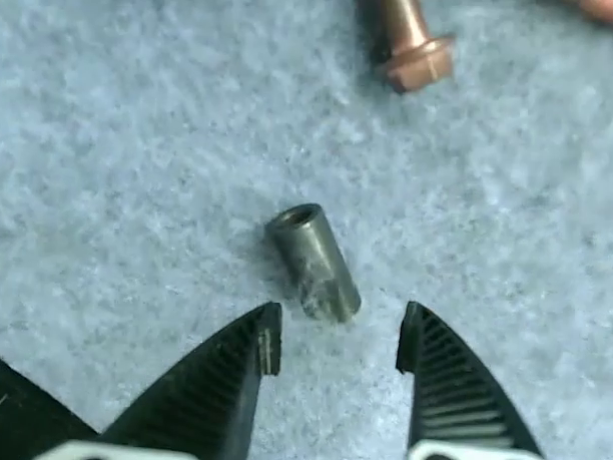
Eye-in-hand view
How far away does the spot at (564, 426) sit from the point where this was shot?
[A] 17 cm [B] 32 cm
A
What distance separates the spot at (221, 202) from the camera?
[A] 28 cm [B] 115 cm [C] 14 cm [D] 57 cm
C
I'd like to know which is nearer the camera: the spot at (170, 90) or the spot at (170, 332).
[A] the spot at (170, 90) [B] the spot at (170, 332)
A
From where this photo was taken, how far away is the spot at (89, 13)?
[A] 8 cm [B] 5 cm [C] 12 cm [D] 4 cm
C
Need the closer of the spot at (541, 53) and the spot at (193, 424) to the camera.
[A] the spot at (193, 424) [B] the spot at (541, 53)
A
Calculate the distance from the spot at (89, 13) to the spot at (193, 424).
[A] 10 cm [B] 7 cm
A
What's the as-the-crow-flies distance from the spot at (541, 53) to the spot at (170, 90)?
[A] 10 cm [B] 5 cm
A
